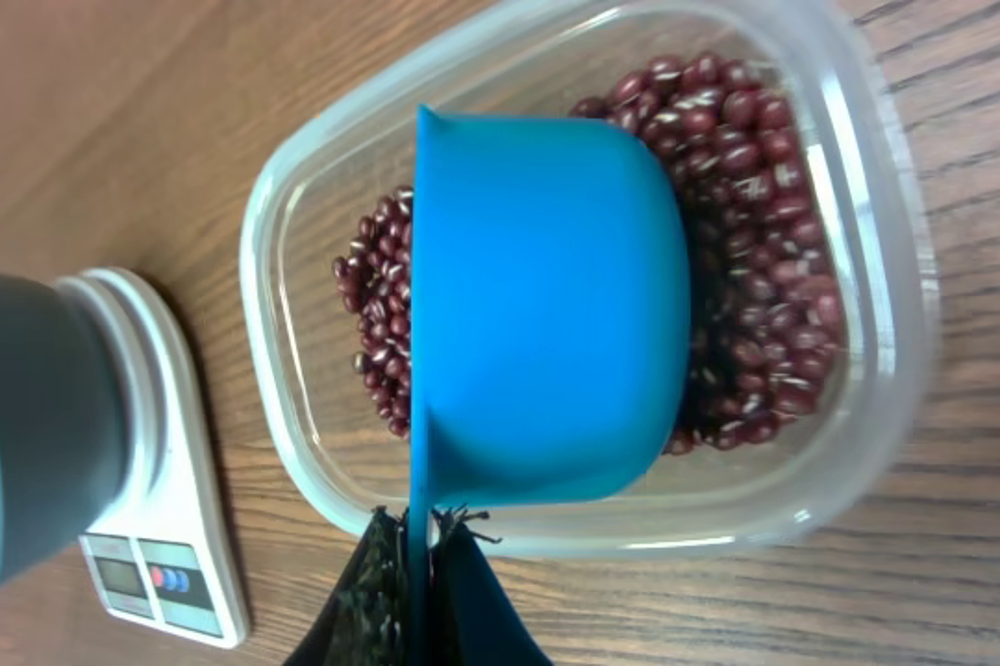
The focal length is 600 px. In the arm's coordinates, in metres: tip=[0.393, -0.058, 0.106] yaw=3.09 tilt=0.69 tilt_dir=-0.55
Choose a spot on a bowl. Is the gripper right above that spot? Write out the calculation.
Bowl: pixel (704, 518)
Spot straight below the gripper: (485, 515)
Gap right in the image ≈ 0.019 m
Gap up in the image ≈ -0.031 m
Image right, in the arm's axes = (cos(yaw), sin(yaw)) = (cos(3.09), sin(3.09)) = (-0.999, 0.052)
Image up, in the arm's axes = (-sin(yaw), cos(yaw)) = (-0.052, -0.999)
Move = gap right × image right + gap up × image up = 0.019 × (-0.999, 0.052) + (-0.031) × (-0.052, -0.999) = (-0.017, 0.032) m
New position = tip + move = (0.393, -0.058) + (-0.017, 0.032) = (0.376, -0.026) m
Distance to move = √((-0.017)² + 0.032²) = 0.036 m
Lined up (within 0.02 m)? 0.036 ≥ 0.02, so no
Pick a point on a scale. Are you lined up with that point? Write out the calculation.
Scale: pixel (152, 544)
Spot straight below the gripper: (485, 515)
Gap right in the image ≈ -0.268 m
Gap up in the image ≈ -0.119 m
Image right, in the arm's axes = (cos(yaw), sin(yaw)) = (cos(3.09), sin(3.09)) = (-0.999, 0.052)
Image up, in the arm's axes = (-sin(yaw), cos(yaw)) = (-0.052, -0.999)
Move = gap right × image right + gap up × image up = -0.268 × (-0.999, 0.052) + (-0.119) × (-0.052, -0.999) = (0.274, 0.105) m
New position = tip + move = (0.393, -0.058) + (0.274, 0.105) = (0.667, 0.047) m
Distance to move = √(0.274² + 0.105²) = 0.293 m
Lined up (within 0.02 m)? 0.293 ≥ 0.02, so no
